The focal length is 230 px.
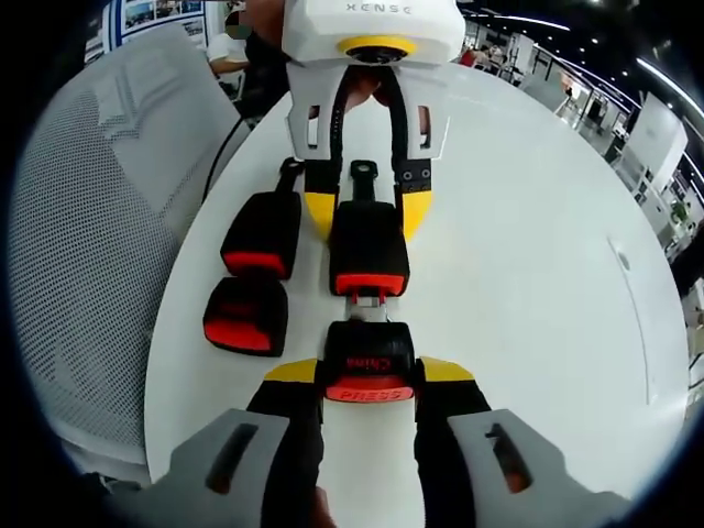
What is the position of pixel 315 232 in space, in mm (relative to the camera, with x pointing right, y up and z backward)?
(-36, 25, -186)

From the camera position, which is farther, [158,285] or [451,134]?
[451,134]

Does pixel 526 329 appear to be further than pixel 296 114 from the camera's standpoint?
Yes

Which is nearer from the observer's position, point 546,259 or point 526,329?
point 526,329

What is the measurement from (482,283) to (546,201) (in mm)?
196

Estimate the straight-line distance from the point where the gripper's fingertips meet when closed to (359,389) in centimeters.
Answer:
2.2

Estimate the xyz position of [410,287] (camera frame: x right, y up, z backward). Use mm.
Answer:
(37, -17, -165)

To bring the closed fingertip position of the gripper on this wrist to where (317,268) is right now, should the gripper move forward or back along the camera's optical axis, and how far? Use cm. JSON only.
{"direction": "forward", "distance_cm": 4.4}

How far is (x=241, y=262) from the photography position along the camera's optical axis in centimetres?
14.0

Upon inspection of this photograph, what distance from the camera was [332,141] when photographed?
11.7cm

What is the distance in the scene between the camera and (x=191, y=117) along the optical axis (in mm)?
192

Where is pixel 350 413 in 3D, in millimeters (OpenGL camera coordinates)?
(-5, -88, -117)

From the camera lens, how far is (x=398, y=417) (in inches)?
4.58

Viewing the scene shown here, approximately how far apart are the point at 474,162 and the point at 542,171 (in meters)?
0.155

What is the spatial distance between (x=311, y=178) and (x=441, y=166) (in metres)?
0.181

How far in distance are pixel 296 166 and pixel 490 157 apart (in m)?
0.261

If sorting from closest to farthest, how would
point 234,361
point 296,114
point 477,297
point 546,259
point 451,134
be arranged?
point 296,114 → point 234,361 → point 477,297 → point 546,259 → point 451,134

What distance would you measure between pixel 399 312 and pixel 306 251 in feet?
0.275

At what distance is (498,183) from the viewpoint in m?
0.241

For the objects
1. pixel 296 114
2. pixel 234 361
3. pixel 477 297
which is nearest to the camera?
pixel 296 114

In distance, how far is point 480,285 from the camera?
16.8 cm

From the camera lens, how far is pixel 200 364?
12.3 cm

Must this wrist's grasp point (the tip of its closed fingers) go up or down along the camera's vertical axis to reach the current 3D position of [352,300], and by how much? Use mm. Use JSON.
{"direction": "up", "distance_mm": 39}

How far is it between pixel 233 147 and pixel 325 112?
242 mm

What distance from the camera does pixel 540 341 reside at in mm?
142

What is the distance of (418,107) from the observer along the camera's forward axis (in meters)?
0.105

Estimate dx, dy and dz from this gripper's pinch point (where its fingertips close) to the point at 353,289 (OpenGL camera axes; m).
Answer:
(-0.008, 0.046, -0.018)
